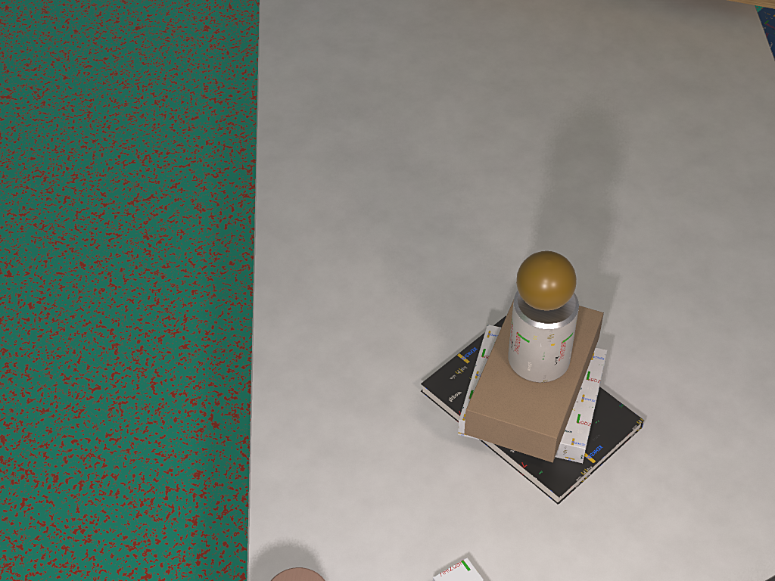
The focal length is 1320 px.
So how far is the spot at <471, 375> from the spot at <291, 20>? Give it in m. A rough figure will do. Answer in a sentence. Answer: The distance is about 0.8 m.
So how far is the can at <542, 340> from the box at <526, 402>? Give it in m. A rough figure will do. Answer in a sentence. Answer: The distance is about 0.1 m.
So how far is the spot at <495, 312> from the ball at <546, 281>? Give it in m. A rough figure will do. Answer in a sentence. Answer: The distance is about 0.3 m.
